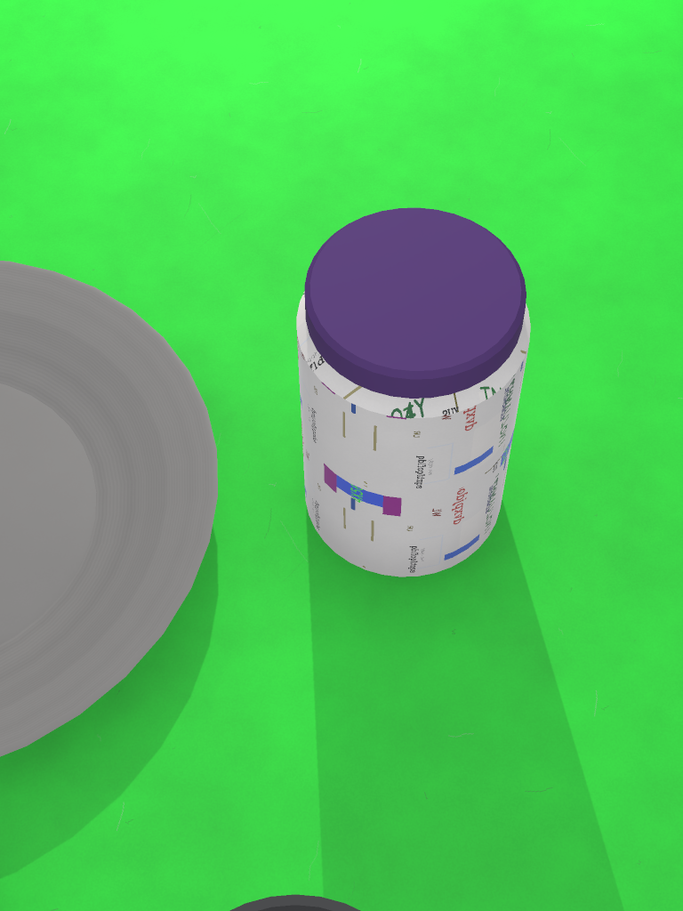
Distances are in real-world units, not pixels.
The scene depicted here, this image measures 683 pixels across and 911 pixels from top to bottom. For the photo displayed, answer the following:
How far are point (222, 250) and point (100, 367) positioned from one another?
0.10 meters

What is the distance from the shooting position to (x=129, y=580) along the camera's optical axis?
56.9 cm

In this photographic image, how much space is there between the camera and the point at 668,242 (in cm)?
68.4

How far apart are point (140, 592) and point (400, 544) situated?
0.11 meters

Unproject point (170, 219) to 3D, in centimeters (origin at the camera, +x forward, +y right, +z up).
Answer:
(69.4, -8.5, 11.7)

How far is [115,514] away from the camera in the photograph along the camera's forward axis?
59.3cm

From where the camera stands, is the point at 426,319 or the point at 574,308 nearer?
the point at 426,319

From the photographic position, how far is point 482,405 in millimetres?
486

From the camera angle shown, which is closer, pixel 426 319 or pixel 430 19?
pixel 426 319

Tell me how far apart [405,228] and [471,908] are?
24.8 cm

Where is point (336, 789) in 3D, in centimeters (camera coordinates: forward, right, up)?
(53.4, -0.2, -12.8)

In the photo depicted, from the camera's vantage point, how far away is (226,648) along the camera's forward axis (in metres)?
0.57

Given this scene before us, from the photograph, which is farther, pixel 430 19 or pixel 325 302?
pixel 430 19

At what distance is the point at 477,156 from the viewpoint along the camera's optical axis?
71.6cm

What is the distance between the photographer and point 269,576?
58.4 cm

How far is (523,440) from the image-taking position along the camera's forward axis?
2.036 ft

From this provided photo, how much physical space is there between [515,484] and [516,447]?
20 mm
